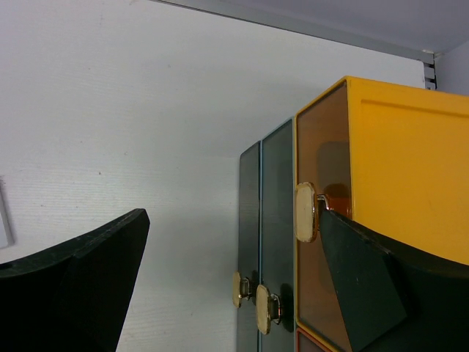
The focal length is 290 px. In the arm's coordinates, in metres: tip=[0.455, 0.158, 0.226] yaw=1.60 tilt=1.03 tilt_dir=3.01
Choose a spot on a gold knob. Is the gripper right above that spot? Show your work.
Gold knob: pixel (267, 302)
Going straight down, the gripper lands at: (188, 218)
Offset right in the image: about 0.056 m
Offset up in the image: about -0.072 m
Image right, in the arm's axes = (cos(yaw), sin(yaw)) = (cos(1.60), sin(1.60)) = (-0.029, 1.000)
Image up, in the arm's axes = (-sin(yaw), cos(yaw)) = (-1.000, -0.029)
Move = offset right * image right + offset up * image up = 0.056 * (-0.029, 1.000) + (-0.072) * (-1.000, -0.029) = (0.070, 0.058) m
New position = tip + move = (0.455, 0.158) + (0.070, 0.058) = (0.525, 0.216) m
Length of the move = sqrt(0.070^2 + 0.058^2) = 0.091 m
Lined up (within 0.02 m)? 0.091 >= 0.02, so no
